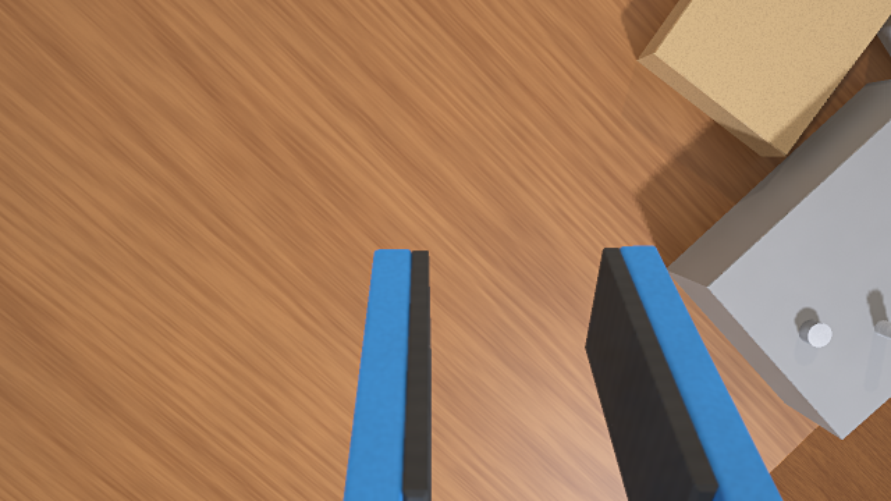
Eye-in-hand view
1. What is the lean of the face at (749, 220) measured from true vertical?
0°.
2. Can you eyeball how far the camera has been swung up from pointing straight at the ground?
9°.
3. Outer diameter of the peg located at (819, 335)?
0.014 meters.
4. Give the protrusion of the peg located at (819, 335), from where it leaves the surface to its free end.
0.008 meters.
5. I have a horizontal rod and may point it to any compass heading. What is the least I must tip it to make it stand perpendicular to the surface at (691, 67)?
90°.
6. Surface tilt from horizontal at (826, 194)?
0°.
